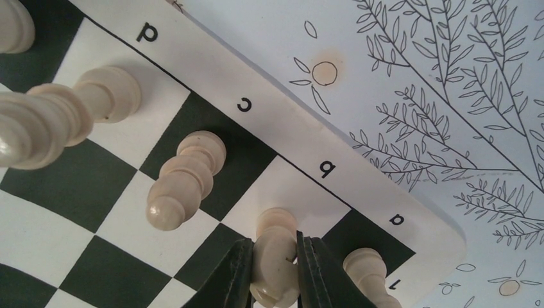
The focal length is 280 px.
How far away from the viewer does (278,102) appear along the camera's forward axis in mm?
94

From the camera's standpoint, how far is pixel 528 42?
0.292ft

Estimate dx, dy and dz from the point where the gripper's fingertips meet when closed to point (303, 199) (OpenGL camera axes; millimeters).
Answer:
(10, 17, -12)

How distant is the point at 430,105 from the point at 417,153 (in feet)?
0.058

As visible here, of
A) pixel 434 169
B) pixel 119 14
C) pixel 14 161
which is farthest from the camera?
pixel 434 169

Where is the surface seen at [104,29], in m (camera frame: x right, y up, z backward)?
(-0.053, 0.040, -0.085)

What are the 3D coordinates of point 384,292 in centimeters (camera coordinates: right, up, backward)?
(4.2, -5.1, -10.2)

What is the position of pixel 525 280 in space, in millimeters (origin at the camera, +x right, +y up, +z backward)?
(114, -56, -124)

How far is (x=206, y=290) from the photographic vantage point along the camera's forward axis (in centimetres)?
6.0

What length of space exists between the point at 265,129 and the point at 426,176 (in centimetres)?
6.5

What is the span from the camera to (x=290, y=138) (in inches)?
3.88

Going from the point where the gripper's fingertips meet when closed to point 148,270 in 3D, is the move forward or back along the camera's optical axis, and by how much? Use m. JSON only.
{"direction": "forward", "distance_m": 0.024}

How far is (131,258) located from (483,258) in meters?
0.153

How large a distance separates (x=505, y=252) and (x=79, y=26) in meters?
0.184

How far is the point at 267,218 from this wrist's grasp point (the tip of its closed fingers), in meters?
0.015

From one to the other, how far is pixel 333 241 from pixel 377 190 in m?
0.028

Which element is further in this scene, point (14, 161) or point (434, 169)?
point (434, 169)

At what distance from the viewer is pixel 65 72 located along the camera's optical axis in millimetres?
90

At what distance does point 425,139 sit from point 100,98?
4.22 inches

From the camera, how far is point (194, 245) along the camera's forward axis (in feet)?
0.375

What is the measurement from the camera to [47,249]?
115 millimetres

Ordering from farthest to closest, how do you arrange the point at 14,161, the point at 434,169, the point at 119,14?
1. the point at 434,169
2. the point at 119,14
3. the point at 14,161

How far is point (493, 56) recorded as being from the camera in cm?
9.0

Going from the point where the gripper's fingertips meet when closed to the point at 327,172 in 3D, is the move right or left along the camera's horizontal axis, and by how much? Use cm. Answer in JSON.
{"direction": "right", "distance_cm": 1.8}

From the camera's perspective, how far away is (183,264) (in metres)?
0.118

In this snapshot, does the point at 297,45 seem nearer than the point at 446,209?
Yes

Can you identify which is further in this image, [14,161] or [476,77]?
[476,77]
